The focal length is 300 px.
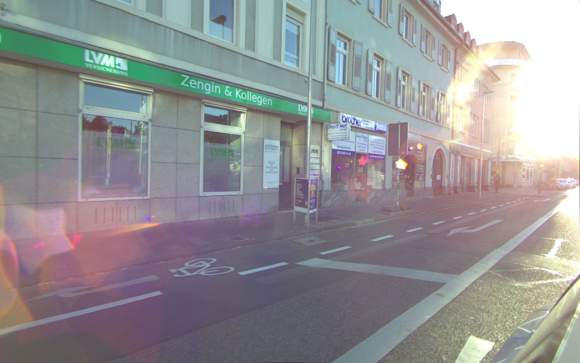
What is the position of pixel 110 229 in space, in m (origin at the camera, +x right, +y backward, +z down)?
(-3.94, -6.72, 1.10)

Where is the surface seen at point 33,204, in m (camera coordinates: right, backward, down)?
(-4.93, -5.85, 0.50)

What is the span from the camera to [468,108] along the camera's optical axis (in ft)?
81.1

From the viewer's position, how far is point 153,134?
7346 millimetres

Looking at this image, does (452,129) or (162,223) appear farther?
(452,129)

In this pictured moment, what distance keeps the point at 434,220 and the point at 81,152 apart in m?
10.6

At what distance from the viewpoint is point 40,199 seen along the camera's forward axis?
5.90 m

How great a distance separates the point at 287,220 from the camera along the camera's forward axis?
8709mm

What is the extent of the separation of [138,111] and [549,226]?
12.3 meters

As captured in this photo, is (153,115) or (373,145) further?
(373,145)

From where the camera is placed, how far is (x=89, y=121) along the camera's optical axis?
12767mm

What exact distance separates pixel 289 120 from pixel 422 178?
12075 mm

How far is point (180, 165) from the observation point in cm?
787

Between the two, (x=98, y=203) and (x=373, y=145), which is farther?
(x=373, y=145)

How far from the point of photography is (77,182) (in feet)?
20.8

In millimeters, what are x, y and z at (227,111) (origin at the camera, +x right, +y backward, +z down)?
(-1944, -9895, -2125)

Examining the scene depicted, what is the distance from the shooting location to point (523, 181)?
43902 millimetres

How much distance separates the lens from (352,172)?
14809mm

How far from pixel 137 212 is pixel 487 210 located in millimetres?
14563

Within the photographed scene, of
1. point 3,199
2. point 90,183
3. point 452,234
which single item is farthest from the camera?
point 452,234

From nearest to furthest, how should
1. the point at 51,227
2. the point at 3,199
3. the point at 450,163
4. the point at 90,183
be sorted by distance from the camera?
1. the point at 3,199
2. the point at 51,227
3. the point at 90,183
4. the point at 450,163

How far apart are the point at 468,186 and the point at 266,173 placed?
22.6 m

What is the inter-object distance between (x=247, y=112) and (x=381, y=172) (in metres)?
9.06
